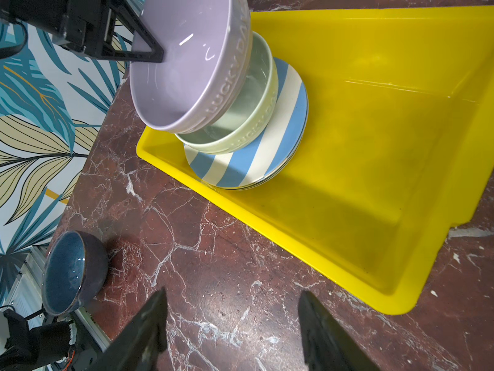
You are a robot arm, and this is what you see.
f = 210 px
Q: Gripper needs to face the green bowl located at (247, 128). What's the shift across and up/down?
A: Shift it 2.3 centimetres to the right and 3.1 centimetres up.
